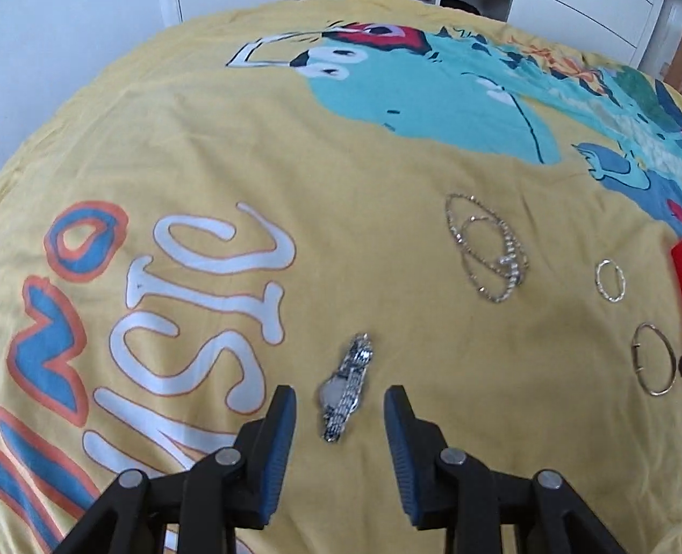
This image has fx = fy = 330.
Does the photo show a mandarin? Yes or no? No
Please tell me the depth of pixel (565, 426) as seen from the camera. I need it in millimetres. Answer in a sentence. Looking through the camera, pixel (565, 426) is about 162 millimetres away.
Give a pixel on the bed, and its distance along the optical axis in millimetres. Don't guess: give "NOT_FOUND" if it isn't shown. (183, 160), 259 millimetres
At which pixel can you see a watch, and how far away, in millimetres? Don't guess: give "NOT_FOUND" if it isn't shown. (347, 387), 178 millimetres
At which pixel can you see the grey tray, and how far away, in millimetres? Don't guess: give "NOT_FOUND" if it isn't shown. NOT_FOUND
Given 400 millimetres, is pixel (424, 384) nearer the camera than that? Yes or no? Yes
